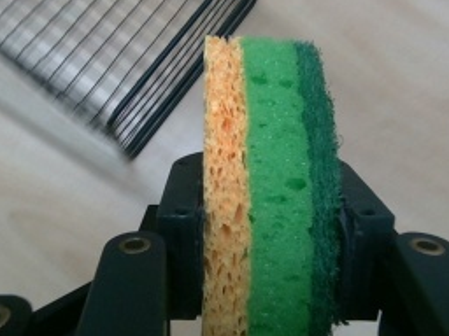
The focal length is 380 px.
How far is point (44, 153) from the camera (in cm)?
22.3
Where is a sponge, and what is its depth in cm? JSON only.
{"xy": [272, 174], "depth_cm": 7.6}
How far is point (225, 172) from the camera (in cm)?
7.8
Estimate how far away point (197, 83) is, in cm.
24.1
